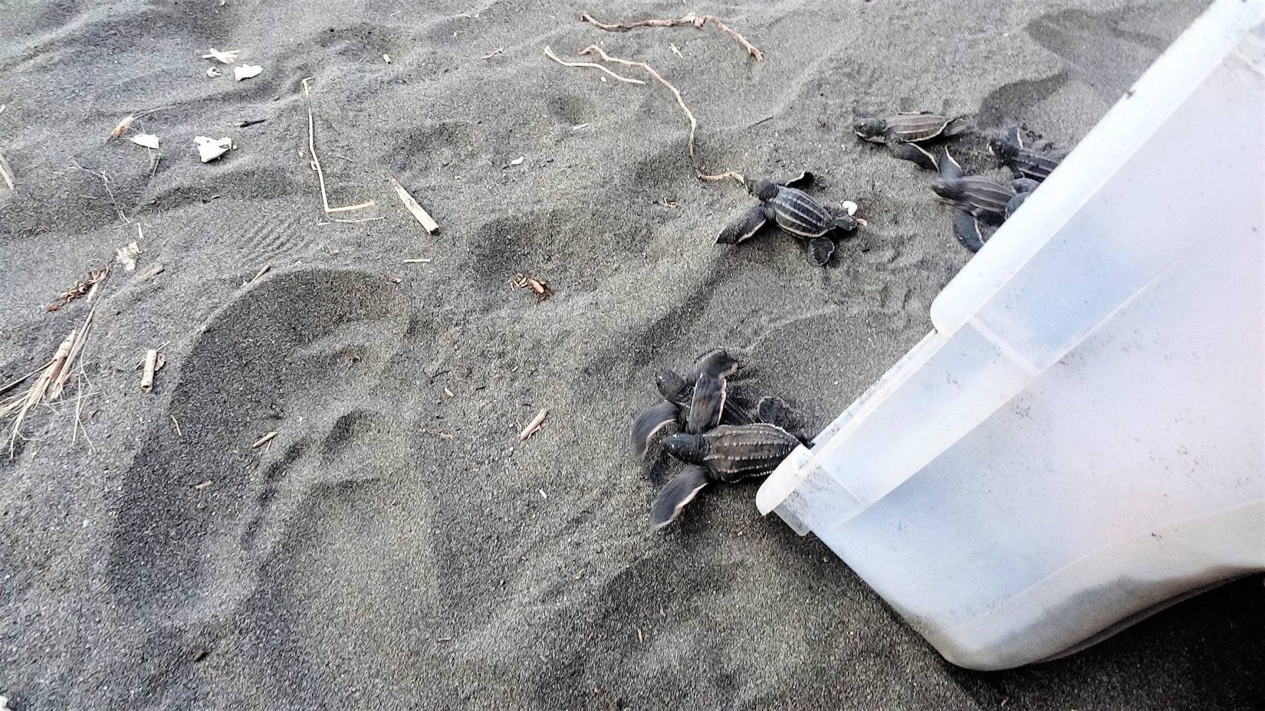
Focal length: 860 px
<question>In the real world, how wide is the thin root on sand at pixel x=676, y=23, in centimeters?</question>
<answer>0.4 cm</answer>
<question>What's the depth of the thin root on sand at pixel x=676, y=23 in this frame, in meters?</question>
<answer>0.551 m</answer>
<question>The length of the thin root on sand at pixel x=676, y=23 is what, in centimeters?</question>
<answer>12.0 cm</answer>
